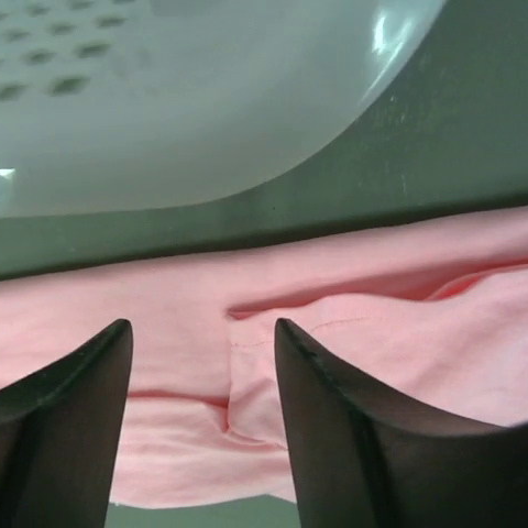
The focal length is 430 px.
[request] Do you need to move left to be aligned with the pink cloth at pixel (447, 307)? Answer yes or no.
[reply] no
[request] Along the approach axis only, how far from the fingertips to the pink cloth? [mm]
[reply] ~29 mm
